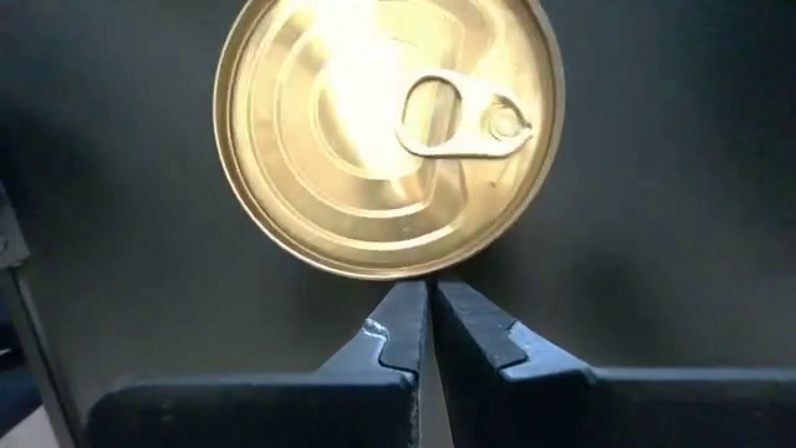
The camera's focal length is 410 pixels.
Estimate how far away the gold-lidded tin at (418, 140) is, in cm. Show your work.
Physical size ≈ 7.6 cm
Endpoints: (217, 140), (557, 140)
Size in the image = 557 - 217 = 340 px
Distance from the camera = focal length · physical size / size in the image = 410 · 7.6 / 340 = 9.2 cm
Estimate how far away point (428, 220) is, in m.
0.088
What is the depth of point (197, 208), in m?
0.146
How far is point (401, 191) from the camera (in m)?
0.088
